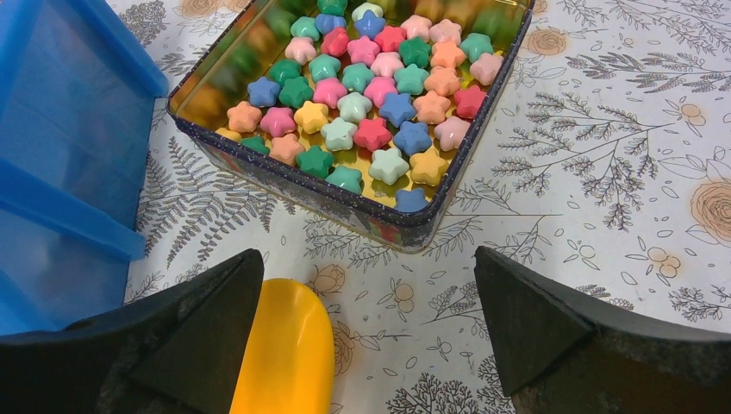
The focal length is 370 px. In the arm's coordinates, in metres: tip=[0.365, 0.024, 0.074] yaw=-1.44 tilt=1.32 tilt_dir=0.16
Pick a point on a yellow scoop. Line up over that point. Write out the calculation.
Yellow scoop: pixel (284, 354)
Going straight down, the gripper lands at: (382, 296)
Gap right in the picture ≈ -0.039 m
Gap up in the picture ≈ -0.034 m
Picture right, in the arm's axes = (cos(yaw), sin(yaw)) = (cos(-1.44), sin(-1.44)) = (0.130, -0.991)
Picture up, in the arm's axes = (-sin(yaw), cos(yaw)) = (0.991, 0.130)
Move = gap right × picture right + gap up × picture up = -0.039 × (0.130, -0.991) + (-0.034) × (0.991, 0.130) = (-0.039, 0.034) m
New position = tip + move = (0.365, 0.024) + (-0.039, 0.034) = (0.326, 0.058) m
Distance to move = √((-0.039)² + 0.034²) = 0.052 m
Lined up before moving (within 0.02 m)? 0.052 ≥ 0.02, so no
